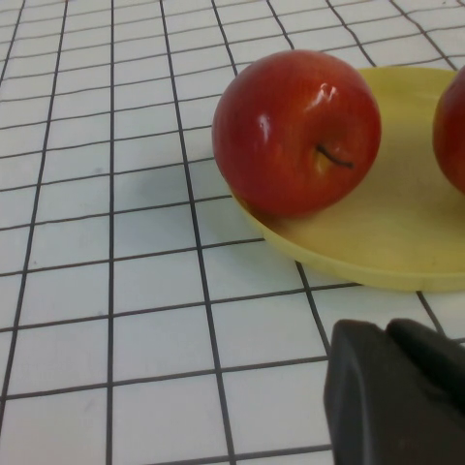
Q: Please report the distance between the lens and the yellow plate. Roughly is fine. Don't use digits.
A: Thirty centimetres
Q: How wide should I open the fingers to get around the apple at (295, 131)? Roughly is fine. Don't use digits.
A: Eight centimetres
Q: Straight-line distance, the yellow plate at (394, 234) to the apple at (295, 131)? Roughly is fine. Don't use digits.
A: Eight centimetres
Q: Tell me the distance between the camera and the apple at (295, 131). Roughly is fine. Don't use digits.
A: Twenty-seven centimetres
